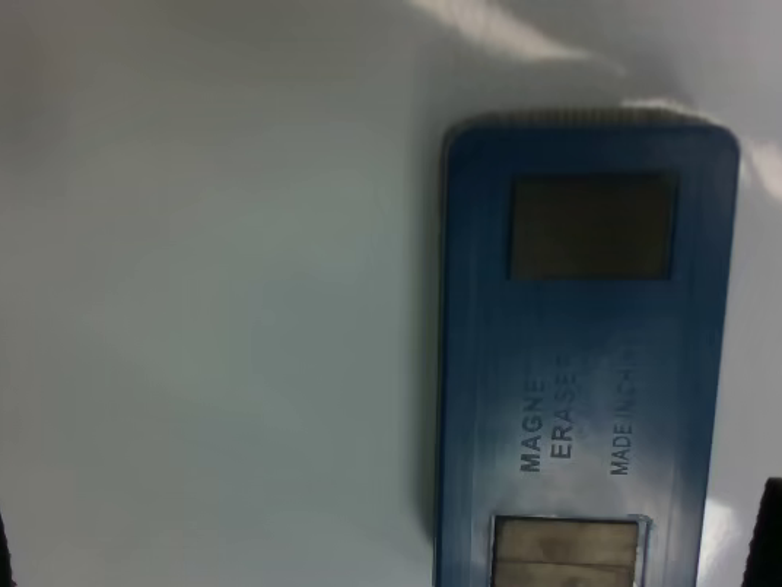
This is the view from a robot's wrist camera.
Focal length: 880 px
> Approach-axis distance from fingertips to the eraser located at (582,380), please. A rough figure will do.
6cm forward.
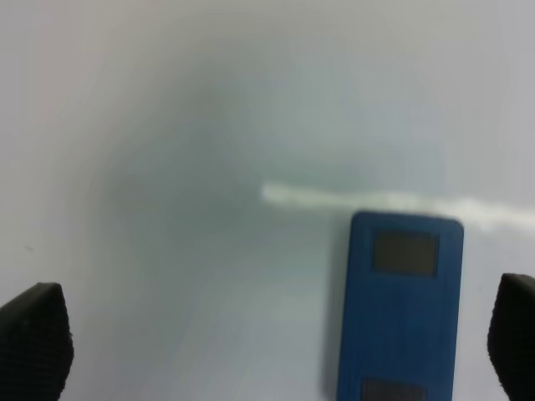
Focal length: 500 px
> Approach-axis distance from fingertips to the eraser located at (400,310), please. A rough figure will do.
11cm forward.
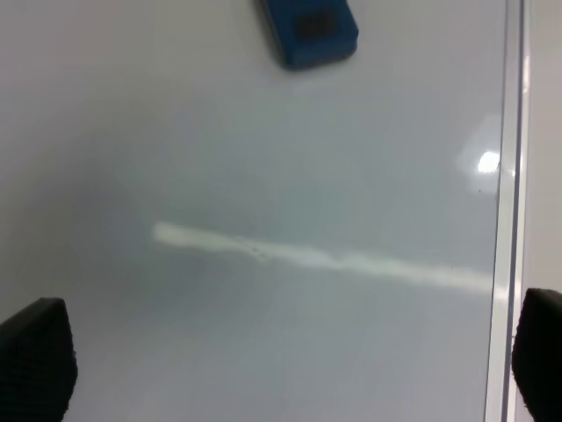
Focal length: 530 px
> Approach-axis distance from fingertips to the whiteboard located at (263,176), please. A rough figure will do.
23cm forward.
